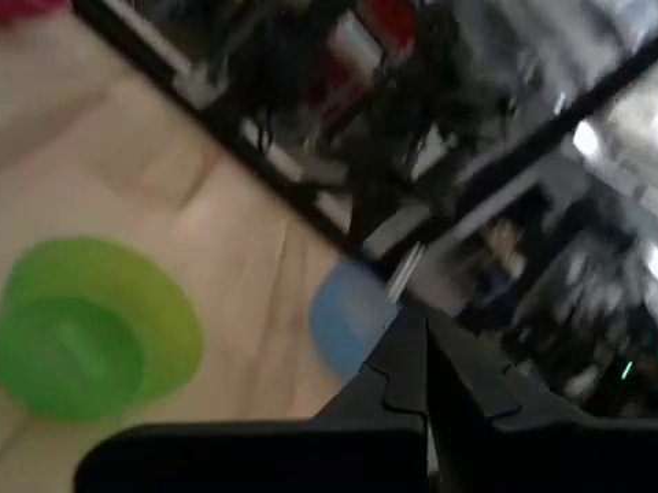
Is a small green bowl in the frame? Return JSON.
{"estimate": true}
